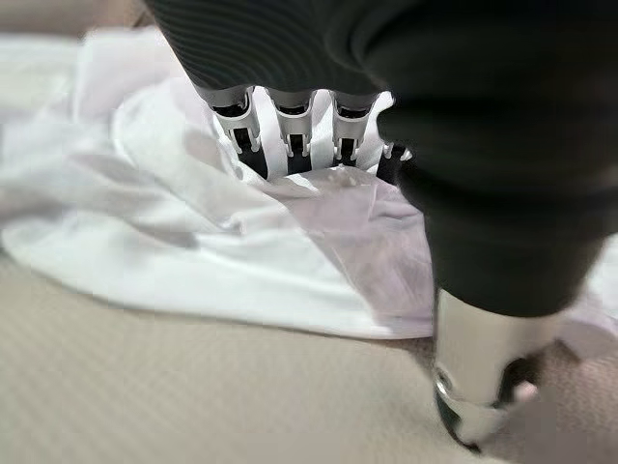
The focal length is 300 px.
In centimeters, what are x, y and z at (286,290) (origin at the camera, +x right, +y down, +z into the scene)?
(-1.1, 1.5, 10.4)

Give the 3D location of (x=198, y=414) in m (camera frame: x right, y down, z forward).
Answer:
(-0.028, 0.039, 0.070)

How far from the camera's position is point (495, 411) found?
0.222 ft

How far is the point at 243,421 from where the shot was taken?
67mm

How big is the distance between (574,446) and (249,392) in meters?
0.079

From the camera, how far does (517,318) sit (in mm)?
52

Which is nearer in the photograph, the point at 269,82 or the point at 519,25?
the point at 519,25

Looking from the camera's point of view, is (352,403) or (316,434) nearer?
(352,403)

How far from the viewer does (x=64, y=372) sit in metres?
0.068

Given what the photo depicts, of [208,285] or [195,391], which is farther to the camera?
[208,285]

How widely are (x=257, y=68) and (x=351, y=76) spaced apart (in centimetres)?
2.1

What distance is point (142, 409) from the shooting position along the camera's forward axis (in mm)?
69

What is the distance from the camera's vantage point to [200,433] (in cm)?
8.8

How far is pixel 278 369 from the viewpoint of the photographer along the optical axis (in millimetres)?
72

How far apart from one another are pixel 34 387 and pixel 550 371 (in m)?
0.142

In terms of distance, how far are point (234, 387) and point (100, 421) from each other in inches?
1.94

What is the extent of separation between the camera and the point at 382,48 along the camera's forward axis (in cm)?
4.1

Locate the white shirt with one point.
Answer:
(174, 222)
